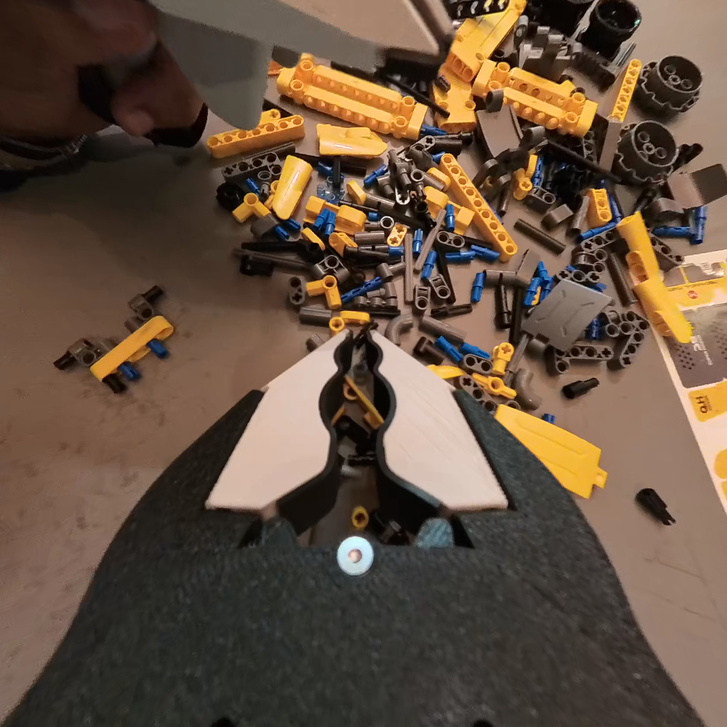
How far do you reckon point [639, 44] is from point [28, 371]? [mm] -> The distance of point [639, 44] from point [28, 371] is about 428 millimetres.
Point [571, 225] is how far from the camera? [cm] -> Along the camera's viewing axis, point [571, 225] is 17.6 centimetres out.
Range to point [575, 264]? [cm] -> From the viewpoint of this photo, point [575, 264] is 17.1 centimetres away.
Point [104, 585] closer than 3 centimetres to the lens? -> Nope
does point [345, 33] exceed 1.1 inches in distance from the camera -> Yep
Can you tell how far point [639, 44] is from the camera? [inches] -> Seen from the camera, point [639, 44] lies at a depth of 8.5 inches.
